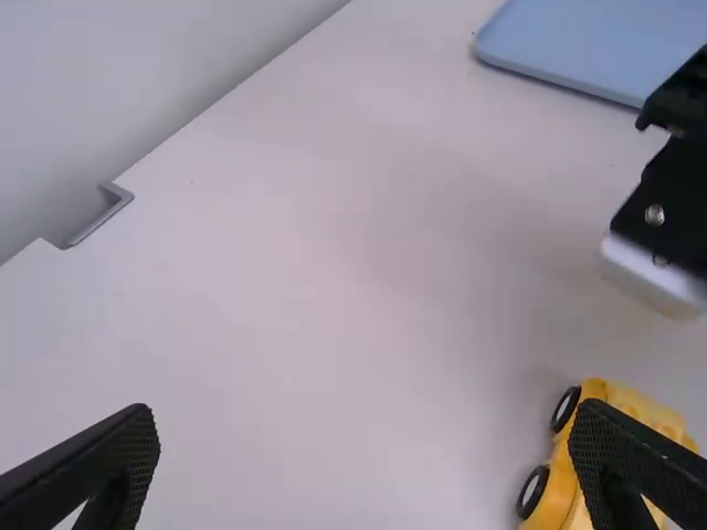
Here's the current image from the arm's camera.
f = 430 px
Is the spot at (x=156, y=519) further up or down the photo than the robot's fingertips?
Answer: Down
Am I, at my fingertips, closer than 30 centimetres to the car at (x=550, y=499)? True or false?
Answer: True
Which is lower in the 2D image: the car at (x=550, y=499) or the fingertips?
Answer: The car at (x=550, y=499)
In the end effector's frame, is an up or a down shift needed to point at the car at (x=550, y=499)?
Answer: Down
